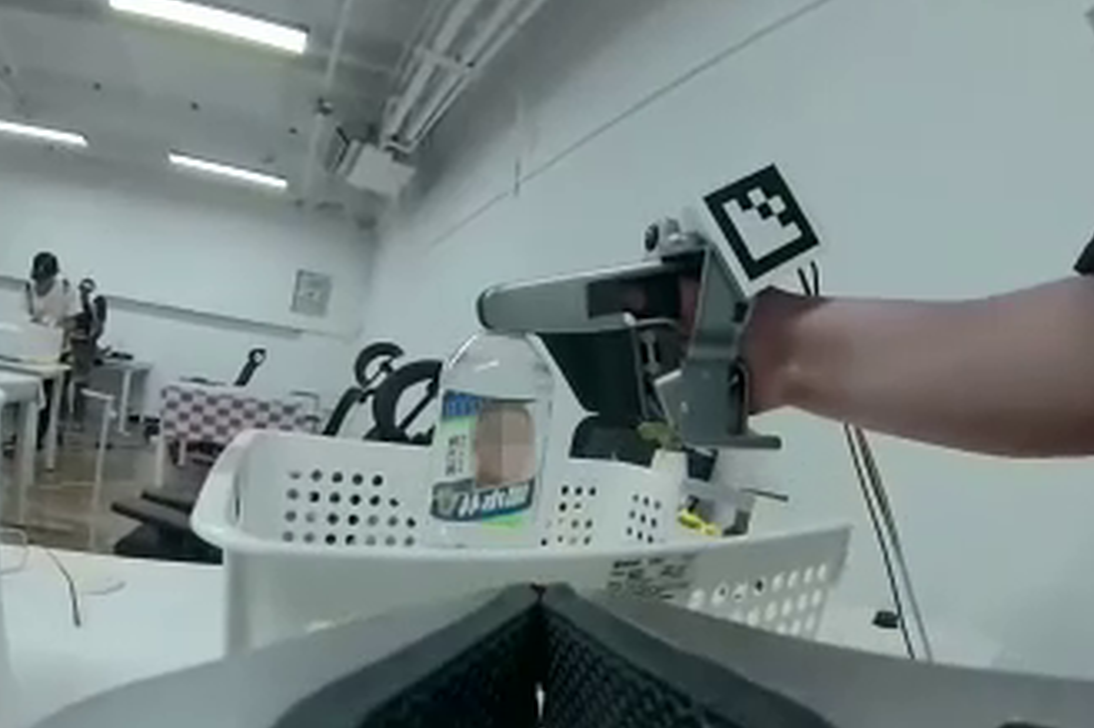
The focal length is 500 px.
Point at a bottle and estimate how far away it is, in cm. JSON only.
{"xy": [487, 443], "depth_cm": 25.5}
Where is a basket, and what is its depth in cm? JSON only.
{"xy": [317, 523], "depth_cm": 35.7}
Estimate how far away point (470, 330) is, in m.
3.001
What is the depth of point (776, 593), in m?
0.247
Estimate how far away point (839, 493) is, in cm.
97.9
